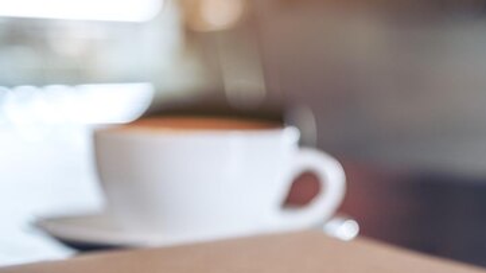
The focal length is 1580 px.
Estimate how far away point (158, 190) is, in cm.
75.1
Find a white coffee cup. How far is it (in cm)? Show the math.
Pixel: (210, 176)
Edges: (97, 171), (342, 184)
Apparent size = sqrt((342 - 97)**2 + (184 - 171)**2) = 245 px
Physical size ~ 11.8 cm
Depth = focal length * physical size / apparent size = 1580 * 11.8 / 245 = 76.1 cm
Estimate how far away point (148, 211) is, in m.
0.759
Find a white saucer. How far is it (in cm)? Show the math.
Pixel: (139, 238)
Edges: (34, 225), (357, 230)
Apparent size = sqrt((357 - 34)**2 + (230 - 225)**2) = 323 px
Physical size ~ 15.6 cm
Depth = focal length * physical size / apparent size = 1580 * 15.6 / 323 = 76.3 cm
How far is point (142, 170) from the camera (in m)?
0.748
